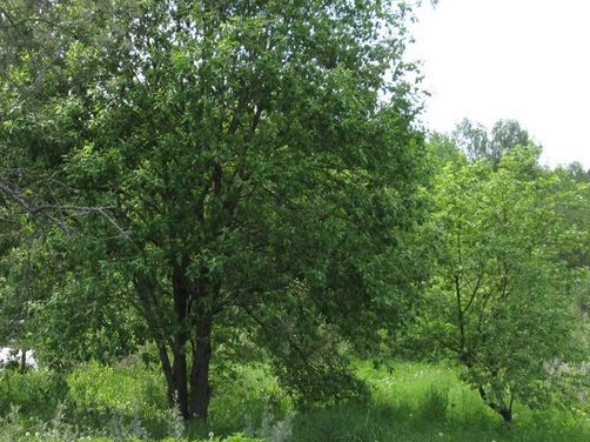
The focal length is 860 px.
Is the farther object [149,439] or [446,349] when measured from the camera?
[446,349]

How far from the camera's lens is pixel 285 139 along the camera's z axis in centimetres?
1189

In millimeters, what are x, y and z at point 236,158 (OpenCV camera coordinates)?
(-773, -832, 11348)

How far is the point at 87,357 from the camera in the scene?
11.8 m

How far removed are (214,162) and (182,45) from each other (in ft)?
5.30

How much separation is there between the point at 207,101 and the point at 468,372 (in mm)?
6341

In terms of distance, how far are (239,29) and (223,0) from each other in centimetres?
82

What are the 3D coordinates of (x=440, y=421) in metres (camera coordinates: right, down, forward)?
(2.28, 3.16, 13.88)

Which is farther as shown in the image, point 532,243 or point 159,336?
point 532,243

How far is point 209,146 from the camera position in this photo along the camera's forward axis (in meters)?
11.4

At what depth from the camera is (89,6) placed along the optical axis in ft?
18.9

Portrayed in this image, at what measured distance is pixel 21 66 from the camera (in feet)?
18.4

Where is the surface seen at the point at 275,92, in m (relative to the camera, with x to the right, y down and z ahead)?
(-0.27, -1.72, 11.51)

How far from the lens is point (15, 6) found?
5353 millimetres

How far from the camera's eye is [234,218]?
38.4 feet

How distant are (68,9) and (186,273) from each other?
20.1ft

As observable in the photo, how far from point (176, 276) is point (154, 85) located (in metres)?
2.67

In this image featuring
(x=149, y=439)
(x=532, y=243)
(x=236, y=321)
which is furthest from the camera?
(x=532, y=243)

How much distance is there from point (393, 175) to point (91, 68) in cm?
462

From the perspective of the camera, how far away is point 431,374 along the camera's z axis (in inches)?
735

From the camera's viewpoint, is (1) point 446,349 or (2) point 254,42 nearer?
(2) point 254,42

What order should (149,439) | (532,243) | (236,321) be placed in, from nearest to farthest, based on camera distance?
(149,439) → (236,321) → (532,243)

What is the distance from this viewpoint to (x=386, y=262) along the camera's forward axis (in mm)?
12181
